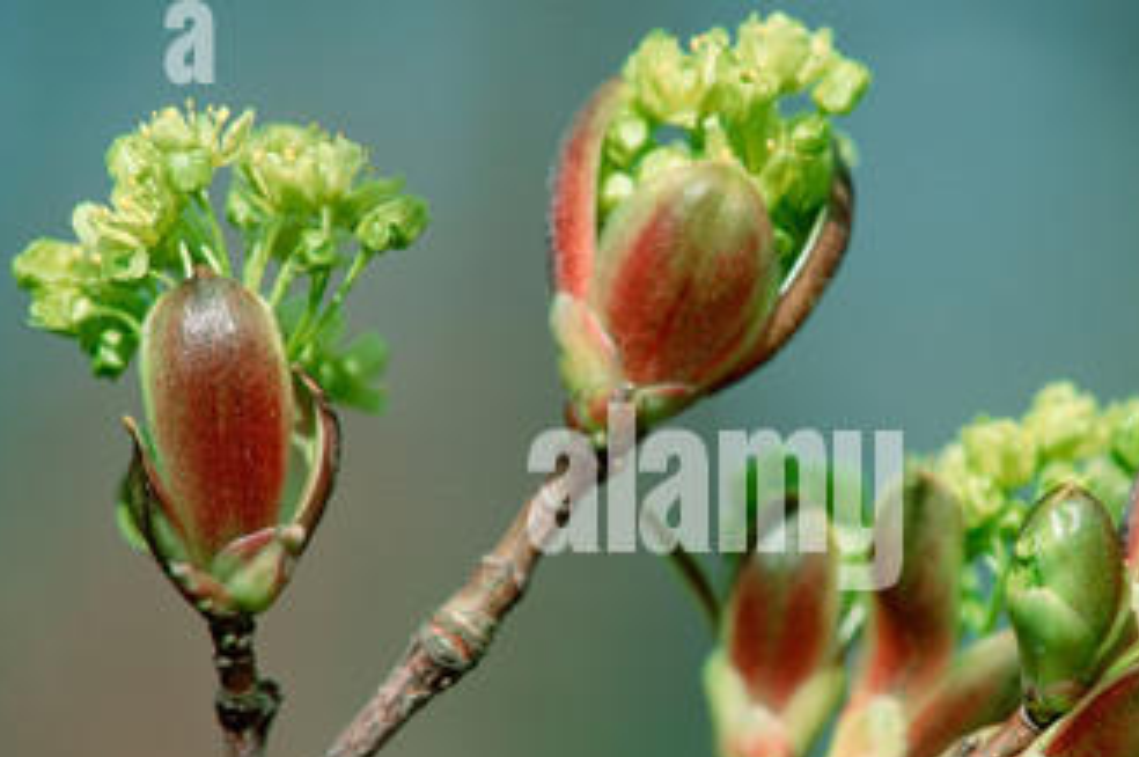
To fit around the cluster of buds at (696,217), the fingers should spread 1.4 cm.
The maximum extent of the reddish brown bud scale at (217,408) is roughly 1.2 cm.
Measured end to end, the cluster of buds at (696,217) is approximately 2.1 cm.
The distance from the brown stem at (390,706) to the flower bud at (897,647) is 2.8 cm.
